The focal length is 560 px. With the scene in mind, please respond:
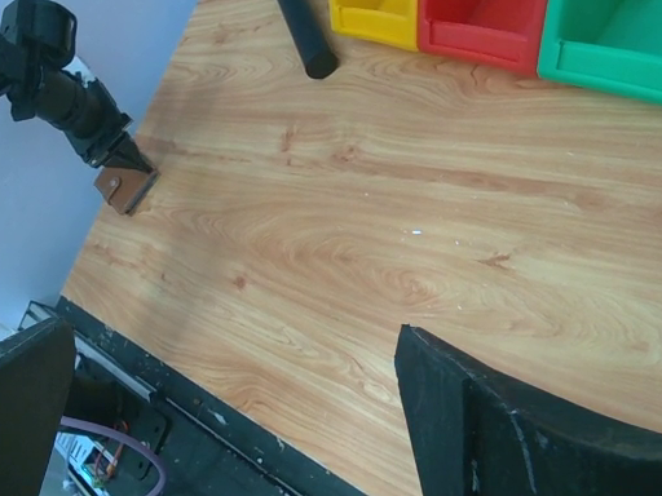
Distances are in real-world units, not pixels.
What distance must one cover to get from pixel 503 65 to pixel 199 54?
48.2 cm

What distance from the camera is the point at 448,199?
19.08 inches

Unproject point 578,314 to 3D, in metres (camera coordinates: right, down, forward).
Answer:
(0.165, 0.045, 0.398)

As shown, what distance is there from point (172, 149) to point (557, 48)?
1.629ft

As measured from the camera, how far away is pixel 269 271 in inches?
22.19

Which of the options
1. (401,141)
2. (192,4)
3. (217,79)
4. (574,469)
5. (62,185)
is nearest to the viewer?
(574,469)

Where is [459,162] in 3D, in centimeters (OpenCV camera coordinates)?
(10.7, -7.3, 49.2)

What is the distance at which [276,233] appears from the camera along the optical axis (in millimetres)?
580

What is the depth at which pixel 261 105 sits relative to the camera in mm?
671

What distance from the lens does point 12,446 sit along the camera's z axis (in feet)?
0.34

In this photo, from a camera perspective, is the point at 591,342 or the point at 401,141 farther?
the point at 401,141

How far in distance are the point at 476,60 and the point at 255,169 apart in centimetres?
26.2

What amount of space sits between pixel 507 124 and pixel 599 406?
0.23 meters

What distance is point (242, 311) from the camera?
0.56 metres

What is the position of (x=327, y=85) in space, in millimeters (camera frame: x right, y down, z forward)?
(-6, -178, 620)

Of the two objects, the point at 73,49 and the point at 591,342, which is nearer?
the point at 591,342

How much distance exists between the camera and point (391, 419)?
43.8 cm

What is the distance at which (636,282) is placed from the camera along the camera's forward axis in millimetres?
387

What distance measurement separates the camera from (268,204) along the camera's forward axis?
0.60 metres

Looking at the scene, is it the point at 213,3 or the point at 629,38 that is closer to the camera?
the point at 629,38

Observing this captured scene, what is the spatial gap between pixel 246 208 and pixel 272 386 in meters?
0.21

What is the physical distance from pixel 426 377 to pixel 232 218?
1.712ft

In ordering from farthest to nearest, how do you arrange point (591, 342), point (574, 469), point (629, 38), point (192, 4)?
1. point (192, 4)
2. point (629, 38)
3. point (591, 342)
4. point (574, 469)
